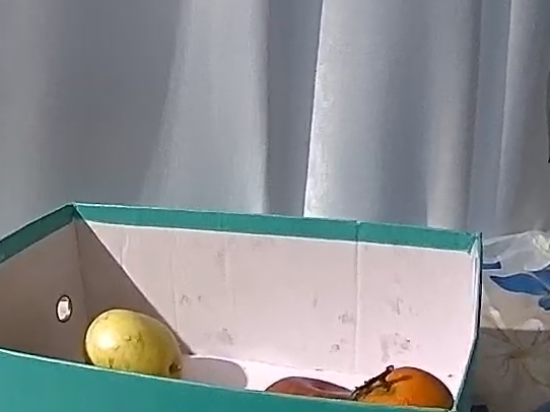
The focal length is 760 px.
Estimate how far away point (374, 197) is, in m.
0.664
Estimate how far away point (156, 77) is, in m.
0.589
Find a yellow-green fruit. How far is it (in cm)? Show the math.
Pixel: (130, 343)
Opposite edges: (86, 334), (179, 348)
Span in the image = √((179 − 86)² + (348 − 334)²) = 94 px
Physical span ≈ 5.8 cm
Distance = focal length × physical span / span in the image = 760 × 5.8 / 94 = 46.9 cm
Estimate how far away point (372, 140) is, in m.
0.641
